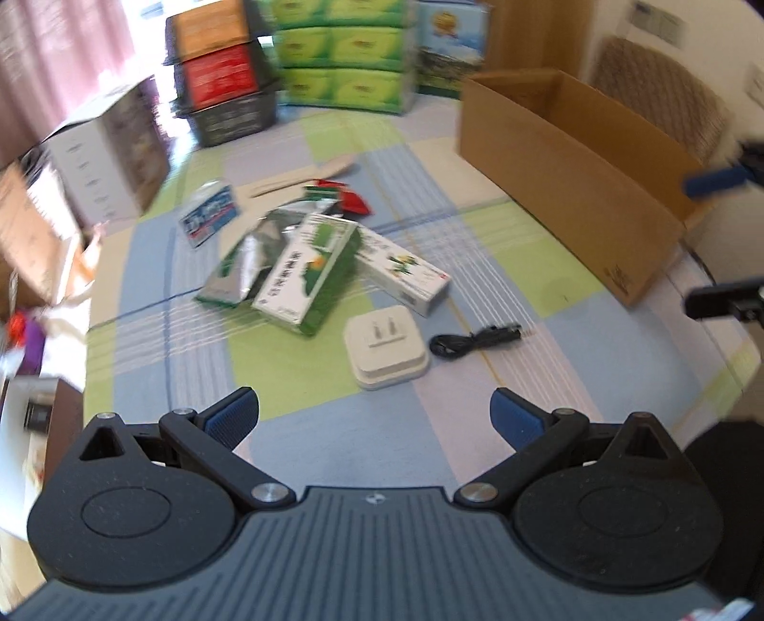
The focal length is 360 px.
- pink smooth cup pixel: Not in frame
- white carton pixel: <105, 148>
- long white box pixel: <406, 270>
- red packet position in the image: <351, 196>
